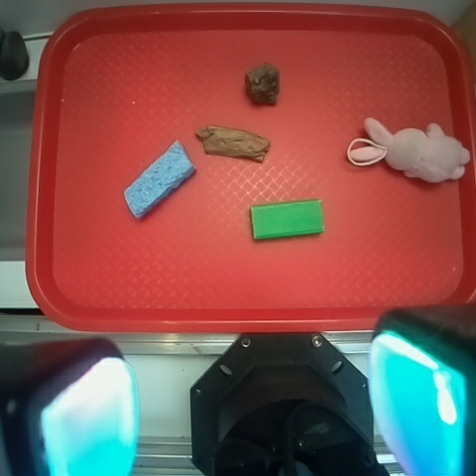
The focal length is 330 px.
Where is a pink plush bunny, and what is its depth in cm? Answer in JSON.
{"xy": [419, 152], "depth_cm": 28.1}
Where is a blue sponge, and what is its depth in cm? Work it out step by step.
Location: (158, 180)
Endpoints: (129, 208), (187, 154)
Size in the image = sqrt((187 - 129)**2 + (208 - 154)**2) = 79 px
Real size ~ 6.9 cm
Distance = focal length * real size / size in the image = 330 * 6.9 / 79 = 28.8 cm
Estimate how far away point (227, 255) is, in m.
0.292
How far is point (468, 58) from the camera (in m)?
0.298
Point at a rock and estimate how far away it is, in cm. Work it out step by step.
Location: (262, 84)
Endpoints: (262, 63), (262, 104)
Size in the image = 104 - 63 = 41 px
Real size ~ 3.4 cm
Distance = focal length * real size / size in the image = 330 * 3.4 / 41 = 27.4 cm
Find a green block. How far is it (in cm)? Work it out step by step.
Location: (287, 219)
Endpoints: (251, 223), (322, 216)
Size in the image = sqrt((322 - 251)**2 + (223 - 216)**2) = 71 px
Real size ~ 6.3 cm
Distance = focal length * real size / size in the image = 330 * 6.3 / 71 = 29.3 cm
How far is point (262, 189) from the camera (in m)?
0.296
